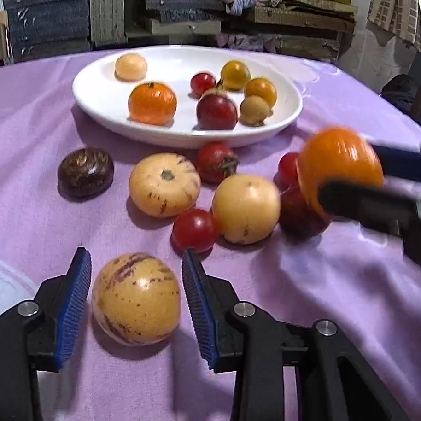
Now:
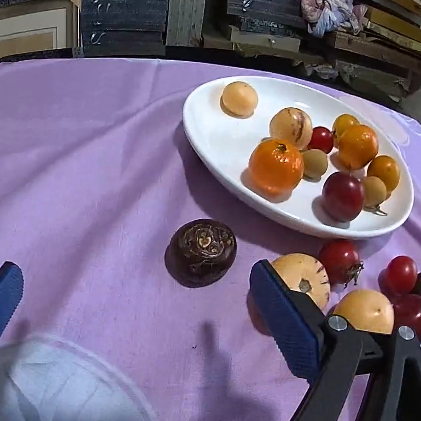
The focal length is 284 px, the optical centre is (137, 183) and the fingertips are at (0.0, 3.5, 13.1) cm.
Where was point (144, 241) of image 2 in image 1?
[39, 176]
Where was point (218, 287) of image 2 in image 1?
[102, 199]
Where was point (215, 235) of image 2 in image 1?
[90, 155]
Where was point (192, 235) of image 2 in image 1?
[72, 159]
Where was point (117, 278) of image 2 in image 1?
[17, 204]
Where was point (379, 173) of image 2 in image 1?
[256, 92]
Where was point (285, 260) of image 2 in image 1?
[148, 159]
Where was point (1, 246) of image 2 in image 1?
out of view
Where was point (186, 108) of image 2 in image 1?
[76, 80]
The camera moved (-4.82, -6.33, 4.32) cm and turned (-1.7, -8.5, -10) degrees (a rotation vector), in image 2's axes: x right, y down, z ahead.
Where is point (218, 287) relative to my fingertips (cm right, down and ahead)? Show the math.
Same point in image 1: (102, 199)
Lens distortion: too large to triangulate
Depth ≈ 16.9 cm
Right of the camera ≈ 5.2 cm
Down from the camera ≈ 6.7 cm
Offset = (right, down, depth) - fingertips = (5.2, 6.7, 16.9) - (0.0, 3.5, 13.1) = (5.2, 3.2, 3.8) cm
If I closed now, would that point be between the fingertips? no
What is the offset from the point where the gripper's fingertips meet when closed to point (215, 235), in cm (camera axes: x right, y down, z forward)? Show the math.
Same point in image 1: (90, 155)
Lens distortion: small
Corrected for the turn = (90, 155) rotated by (1.7, 8.5, 10) degrees = (138, 143)
Parallax in y = 143 - 235 = -92 px
Pixels from centre = 143 - 183 = -40 px
Depth = (focal length × move down - pixels from centre × move ahead) / parallax = (284 × (-6.33) - (-40) × 4.32) / (-92) = (-1797.72 - (-172.8)) / (-92) = -1624.92 / (-92) = 17.7 cm
Right of the camera ≈ 5.1 cm
Down from the camera ≈ 3.4 cm
Offset = (right, down, depth) - fingertips = (5.1, 3.4, 17.7) - (0.0, 3.5, 13.1) = (5.1, -0.1, 4.6) cm
If I closed now, would that point be between the fingertips? no
